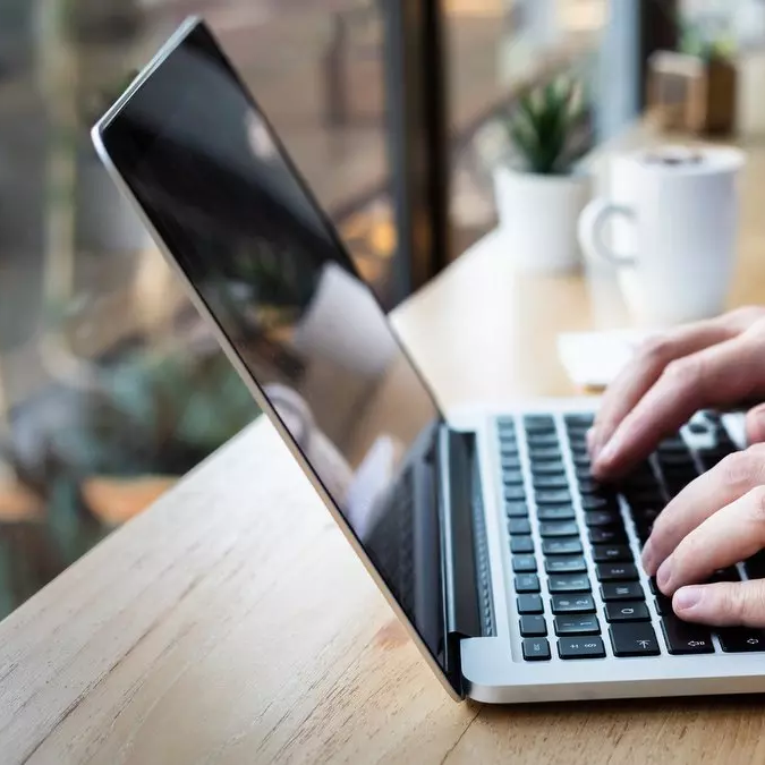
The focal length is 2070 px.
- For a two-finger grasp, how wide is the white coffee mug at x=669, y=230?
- approx. 8.3 centimetres
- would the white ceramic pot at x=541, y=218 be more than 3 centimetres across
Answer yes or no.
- yes
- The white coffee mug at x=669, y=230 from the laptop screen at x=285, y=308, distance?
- approx. 34.8 centimetres
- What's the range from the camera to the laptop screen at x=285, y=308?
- approx. 78.9 centimetres
